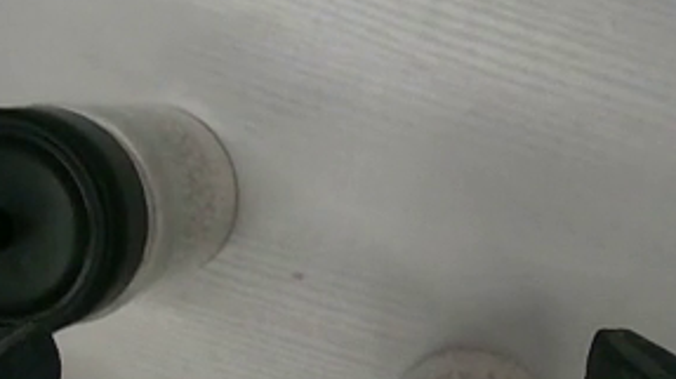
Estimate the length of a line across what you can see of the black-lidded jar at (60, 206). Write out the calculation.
Actual span: about 5.6 cm
Endpoints: (55, 107), (67, 324)
Span in the image = sqrt((67 - 55)^2 + (324 - 107)^2) = 217 px
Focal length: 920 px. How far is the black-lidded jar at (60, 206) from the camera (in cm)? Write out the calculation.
Depth = focal length * actual span / span in the image = 920 * 5.6 / 217 = 23.7 cm
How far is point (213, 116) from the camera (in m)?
0.334
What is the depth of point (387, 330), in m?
0.334
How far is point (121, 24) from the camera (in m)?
0.334
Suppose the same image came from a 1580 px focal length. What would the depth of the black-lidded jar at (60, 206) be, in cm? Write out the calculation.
Depth = focal length * actual span / span in the image = 1580 * 5.6 / 217 = 40.8 cm
